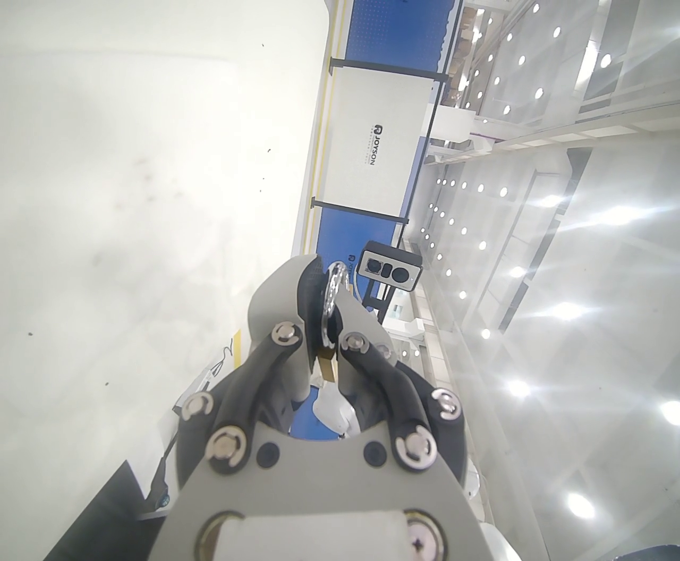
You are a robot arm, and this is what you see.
Input: Looking at this photo, is the spot at pixel 204,417 or the spot at pixel 314,188 farther from where the picture was taken?
Output: the spot at pixel 314,188
Input: Find the distance between the spot at pixel 381,231 and the spot at pixel 423,14. Roughly is fine. Say it as you would aloud.
Output: two hundred eight centimetres
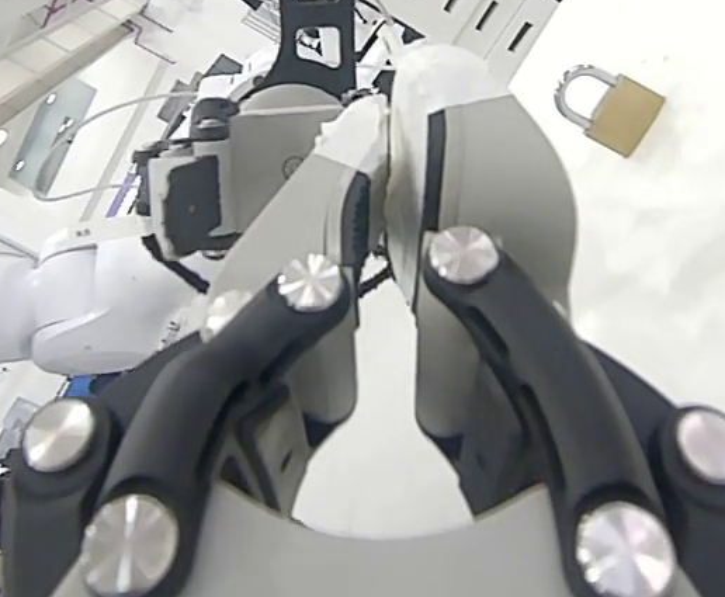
Input: Looking at this photo, is the spot at pixel 145,23 or the spot at pixel 516,263 farther from where the picture was taken?
Output: the spot at pixel 145,23
Input: Find the distance between the spot at pixel 578,290 and the spot at pixel 516,263. Roughly is fine. Say it as you would aloud.
Output: thirty-four centimetres
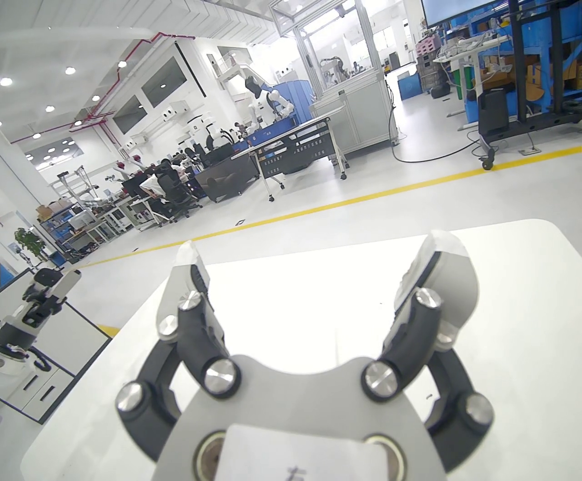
Input: Looking at this photo, is the spot at pixel 423,223 or the spot at pixel 339,154 farther from where the picture was taken?
Output: the spot at pixel 339,154
Input: Find the distance between the spot at pixel 205,98 and the spot at pixel 339,154. Roughly is fine. Say it as you would aloud.
Output: four hundred forty-five centimetres
